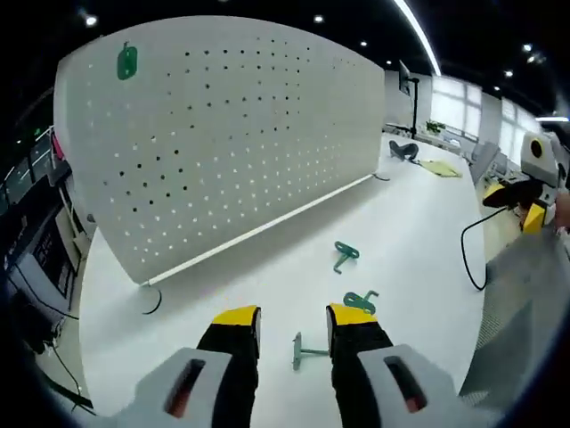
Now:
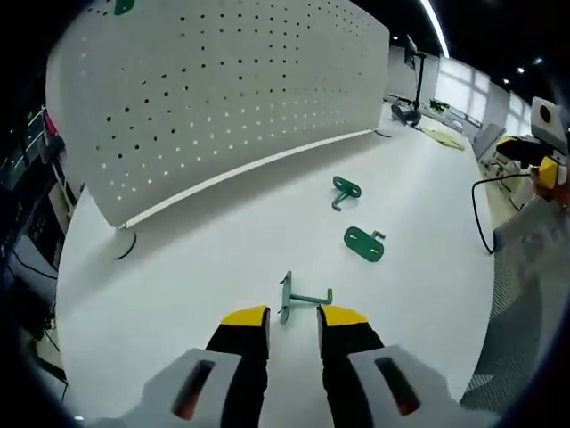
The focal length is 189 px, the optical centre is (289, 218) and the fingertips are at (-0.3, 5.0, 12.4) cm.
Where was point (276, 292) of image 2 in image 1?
[290, 347]
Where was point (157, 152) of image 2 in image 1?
[170, 208]
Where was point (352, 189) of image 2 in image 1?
[351, 252]
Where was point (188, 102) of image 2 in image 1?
[198, 160]
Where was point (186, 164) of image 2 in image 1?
[200, 221]
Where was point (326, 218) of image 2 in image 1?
[328, 283]
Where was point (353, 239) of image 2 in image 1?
[351, 301]
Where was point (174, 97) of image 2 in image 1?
[184, 156]
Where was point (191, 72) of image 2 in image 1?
[197, 131]
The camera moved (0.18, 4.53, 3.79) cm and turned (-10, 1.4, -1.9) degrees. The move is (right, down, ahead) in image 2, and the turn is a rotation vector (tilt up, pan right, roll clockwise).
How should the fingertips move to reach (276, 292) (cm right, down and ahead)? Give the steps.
In image 1: (290, 347)
Lens distortion: too large to triangulate
Depth ≈ 15.3 cm
Right of the camera ≈ -1.1 cm
Down from the camera ≈ 6.4 cm
Offset = (right, down, depth) - fingertips = (-1.1, 6.4, 15.3) - (-0.3, 5.0, 12.4) = (-0.8, 1.4, 2.9) cm
If I closed now, would that point be between the fingertips? no
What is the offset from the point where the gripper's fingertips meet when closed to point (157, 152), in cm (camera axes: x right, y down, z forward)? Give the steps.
In image 1: (170, 208)
Lens distortion: too large to triangulate
Depth ≈ 18.5 cm
Right of the camera ≈ -16.8 cm
Down from the camera ≈ -8.3 cm
Offset = (right, down, depth) - fingertips = (-16.8, -8.3, 18.5) - (-0.3, 5.0, 12.4) = (-16.5, -13.3, 6.1) cm
If I closed now, would that point be between the fingertips? no
